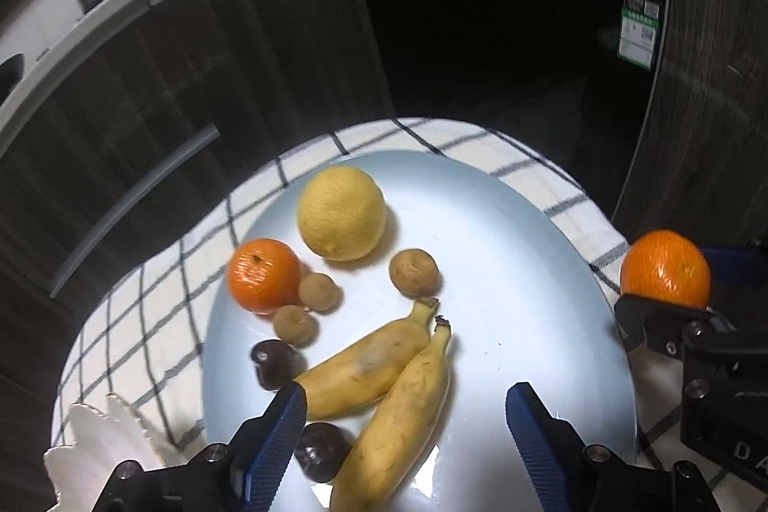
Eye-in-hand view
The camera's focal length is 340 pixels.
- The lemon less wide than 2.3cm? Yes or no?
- No.
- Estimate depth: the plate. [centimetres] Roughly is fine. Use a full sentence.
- The image puts the plate at a depth of 18cm.
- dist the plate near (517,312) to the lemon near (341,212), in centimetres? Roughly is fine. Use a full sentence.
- From the plate to the lemon it is 11cm.
